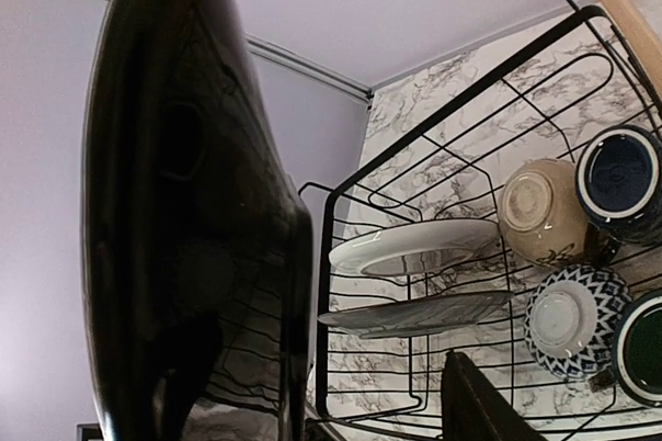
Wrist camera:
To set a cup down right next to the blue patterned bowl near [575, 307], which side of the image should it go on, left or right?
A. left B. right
B. right
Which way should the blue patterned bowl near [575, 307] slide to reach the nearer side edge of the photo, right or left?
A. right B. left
A. right
